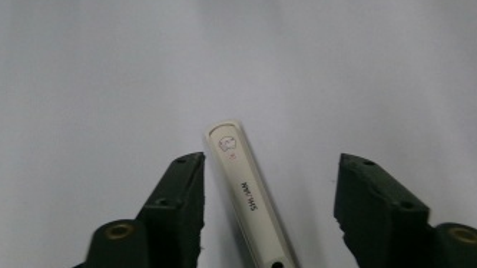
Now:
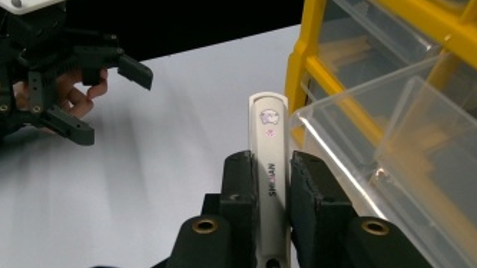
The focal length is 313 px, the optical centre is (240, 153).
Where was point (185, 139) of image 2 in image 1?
out of view
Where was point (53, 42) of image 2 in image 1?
out of view
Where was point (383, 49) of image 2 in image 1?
out of view
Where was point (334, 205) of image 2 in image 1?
on the gripper
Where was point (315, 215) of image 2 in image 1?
on the gripper
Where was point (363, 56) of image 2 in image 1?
out of view
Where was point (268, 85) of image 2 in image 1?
out of view
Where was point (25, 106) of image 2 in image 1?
out of view
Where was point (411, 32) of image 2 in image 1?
out of view
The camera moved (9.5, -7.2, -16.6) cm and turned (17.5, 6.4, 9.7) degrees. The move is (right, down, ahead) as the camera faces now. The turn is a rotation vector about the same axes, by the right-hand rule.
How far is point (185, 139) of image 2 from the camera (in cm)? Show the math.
In image 1: out of view, so can't triangulate
Depth by eye ~ 40.1 cm
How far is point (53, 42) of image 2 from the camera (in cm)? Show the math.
In image 1: out of view, so can't triangulate
Depth by eye ~ 29.8 cm
